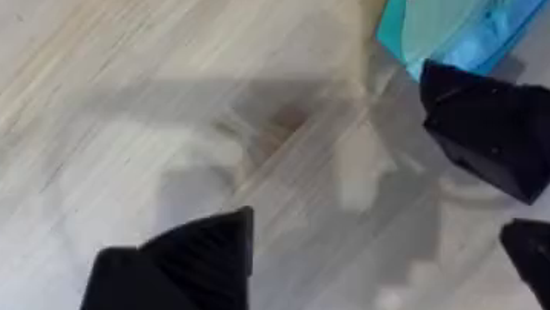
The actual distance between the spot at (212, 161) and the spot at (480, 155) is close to 18 centimeters.
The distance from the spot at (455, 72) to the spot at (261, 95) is 13 centimeters.
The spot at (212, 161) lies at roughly 38 centimeters from the camera.
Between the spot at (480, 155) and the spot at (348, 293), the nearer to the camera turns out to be the spot at (480, 155).
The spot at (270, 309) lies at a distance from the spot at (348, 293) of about 6 centimeters.
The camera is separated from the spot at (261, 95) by 38 centimeters.
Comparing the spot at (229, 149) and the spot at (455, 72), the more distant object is the spot at (229, 149).
